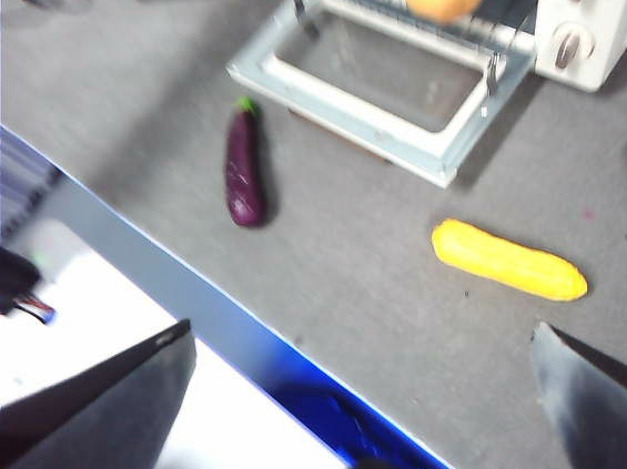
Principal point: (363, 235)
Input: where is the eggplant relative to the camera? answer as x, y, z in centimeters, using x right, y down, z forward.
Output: -12.3, -5.5, 50.4
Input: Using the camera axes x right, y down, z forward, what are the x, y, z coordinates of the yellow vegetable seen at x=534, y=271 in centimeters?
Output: 14.0, 2.9, 41.2
